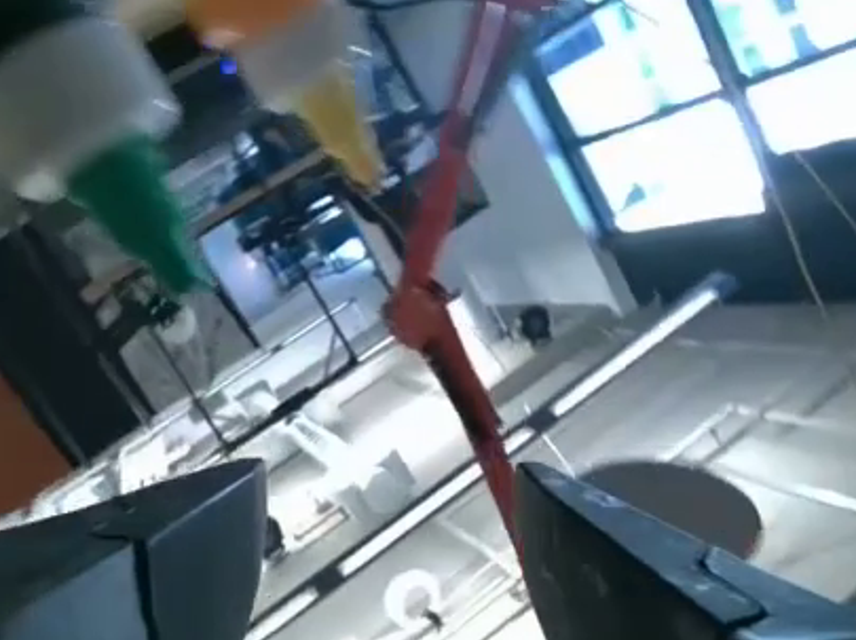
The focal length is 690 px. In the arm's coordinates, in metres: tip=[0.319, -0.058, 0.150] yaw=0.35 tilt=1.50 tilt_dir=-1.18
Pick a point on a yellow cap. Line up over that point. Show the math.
Yellow cap: at (328, 102)
Where the gripper would land: (121, 82)
Offset right in the image ≈ 0.025 m
Offset up in the image ≈ -0.071 m
Image right, in the arm's axes = (cos(yaw), sin(yaw)) = (cos(0.35), sin(0.35)) = (0.939, 0.343)
Image up, in the arm's axes = (-sin(yaw), cos(yaw)) = (-0.343, 0.939)
Move = offset right × image right + offset up × image up = 0.025 × (0.939, 0.343) + (-0.071) × (-0.343, 0.939) = (0.048, -0.058) m
Target = tip + move = (0.319, -0.058) + (0.048, -0.058) = (0.367, -0.116) m
Length of the move = √(0.048² + (-0.058)²) = 0.075 m
Lined up before moving (within 0.02 m)? 0.075 ≥ 0.02, so no
